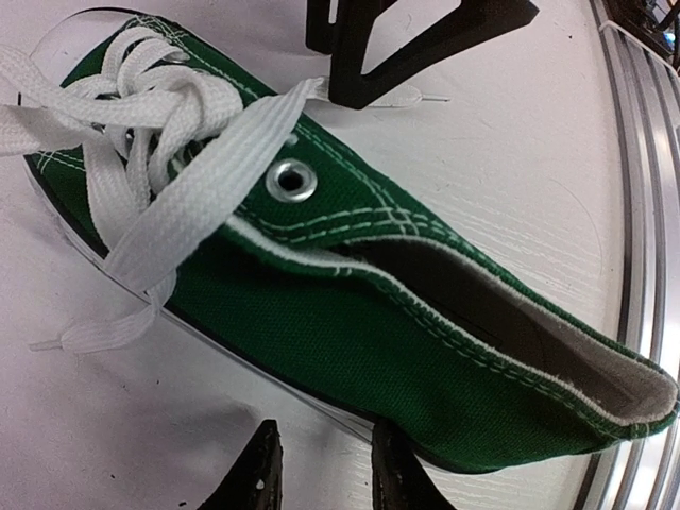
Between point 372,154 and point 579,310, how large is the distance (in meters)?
0.12

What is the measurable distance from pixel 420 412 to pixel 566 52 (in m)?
0.25

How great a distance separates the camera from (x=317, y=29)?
14.7cm

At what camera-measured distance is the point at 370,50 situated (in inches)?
6.48

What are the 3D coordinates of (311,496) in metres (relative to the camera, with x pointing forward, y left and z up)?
(0.104, 0.007, -0.085)

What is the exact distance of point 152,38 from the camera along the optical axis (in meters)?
0.09

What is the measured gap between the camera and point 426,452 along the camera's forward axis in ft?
0.30

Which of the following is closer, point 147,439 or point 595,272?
point 147,439

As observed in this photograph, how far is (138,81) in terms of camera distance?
8.0 cm

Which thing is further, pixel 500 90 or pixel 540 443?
pixel 500 90

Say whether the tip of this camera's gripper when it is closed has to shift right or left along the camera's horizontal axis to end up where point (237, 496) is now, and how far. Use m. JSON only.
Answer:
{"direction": "left", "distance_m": 0.018}

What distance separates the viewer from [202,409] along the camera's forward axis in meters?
0.11

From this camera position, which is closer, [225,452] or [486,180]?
[225,452]

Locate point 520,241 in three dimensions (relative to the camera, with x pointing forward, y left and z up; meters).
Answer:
(0.140, -0.080, 0.003)

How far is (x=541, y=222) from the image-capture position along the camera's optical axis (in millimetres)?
144

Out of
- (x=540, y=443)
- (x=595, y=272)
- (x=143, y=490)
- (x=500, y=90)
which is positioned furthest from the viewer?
(x=500, y=90)

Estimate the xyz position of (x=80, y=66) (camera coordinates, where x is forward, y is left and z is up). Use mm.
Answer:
(97, 90, 65)

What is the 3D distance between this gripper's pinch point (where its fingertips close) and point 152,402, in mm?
65

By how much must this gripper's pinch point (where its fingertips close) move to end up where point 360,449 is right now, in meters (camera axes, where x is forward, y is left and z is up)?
(0.017, -0.010, -0.017)

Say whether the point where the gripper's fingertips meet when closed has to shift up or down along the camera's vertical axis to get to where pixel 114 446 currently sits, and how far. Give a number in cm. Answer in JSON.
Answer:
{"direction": "down", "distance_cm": 2.0}

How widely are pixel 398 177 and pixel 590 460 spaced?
153 millimetres

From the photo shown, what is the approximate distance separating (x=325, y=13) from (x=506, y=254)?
0.13 metres

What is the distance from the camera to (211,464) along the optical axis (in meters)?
0.10

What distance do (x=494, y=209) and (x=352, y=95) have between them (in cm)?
7.6

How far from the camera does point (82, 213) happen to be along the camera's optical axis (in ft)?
0.32

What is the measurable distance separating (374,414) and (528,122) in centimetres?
15.9

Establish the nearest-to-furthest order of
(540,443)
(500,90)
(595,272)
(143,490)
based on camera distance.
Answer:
(540,443) < (143,490) < (595,272) < (500,90)
